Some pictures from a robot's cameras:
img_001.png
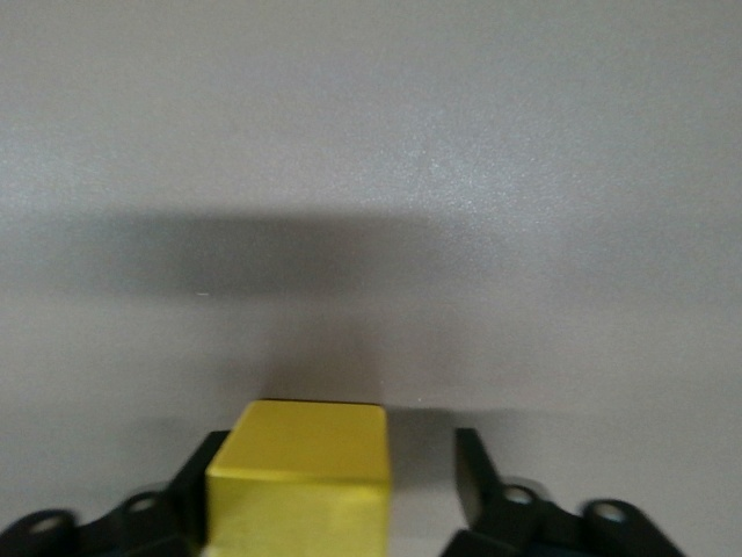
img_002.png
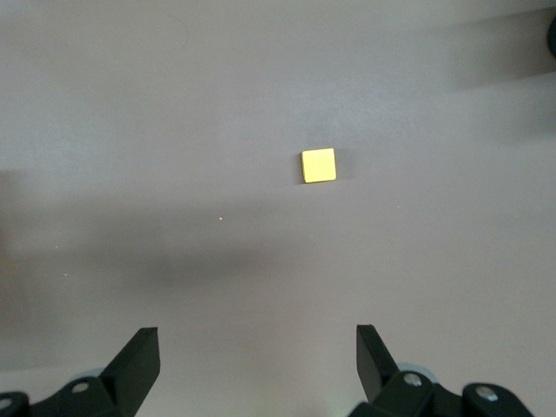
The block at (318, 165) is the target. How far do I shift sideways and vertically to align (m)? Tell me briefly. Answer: Adjust 0.07 metres right and 0.09 metres up.
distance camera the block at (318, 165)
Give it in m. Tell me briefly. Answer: Somewhere near 0.53 metres.
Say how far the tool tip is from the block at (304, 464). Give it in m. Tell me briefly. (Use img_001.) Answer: The fingertips are 0.05 metres from the block at (304, 464).
